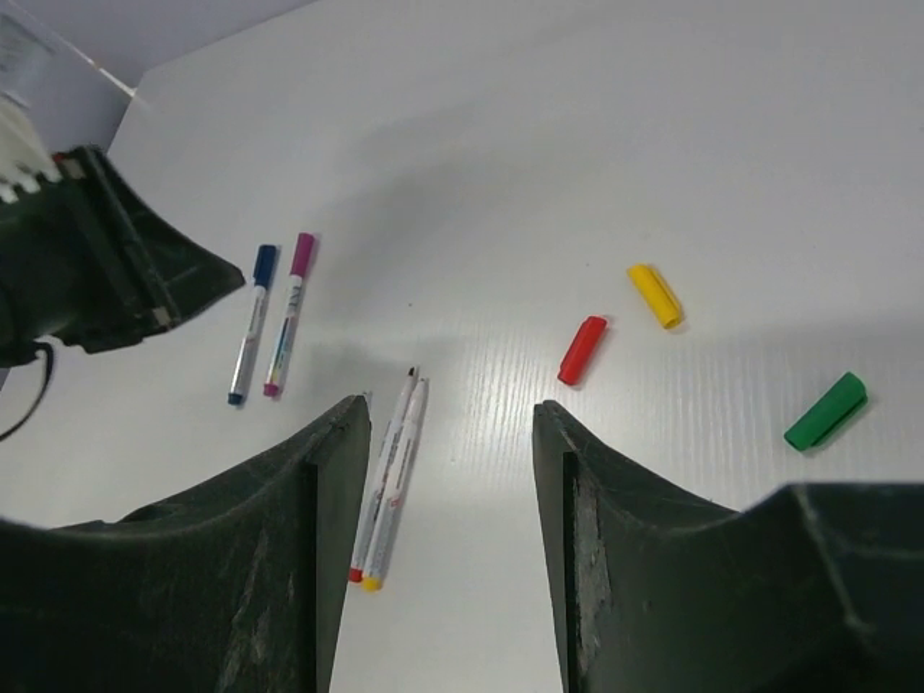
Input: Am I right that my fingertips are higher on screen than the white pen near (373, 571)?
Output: yes
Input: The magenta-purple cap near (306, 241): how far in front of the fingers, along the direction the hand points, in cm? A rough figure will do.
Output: 28 cm
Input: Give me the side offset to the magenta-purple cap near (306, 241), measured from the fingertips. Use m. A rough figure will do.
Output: left by 0.13 m
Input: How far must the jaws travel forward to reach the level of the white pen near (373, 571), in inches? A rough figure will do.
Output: 1 in
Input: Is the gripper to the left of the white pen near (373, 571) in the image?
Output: no
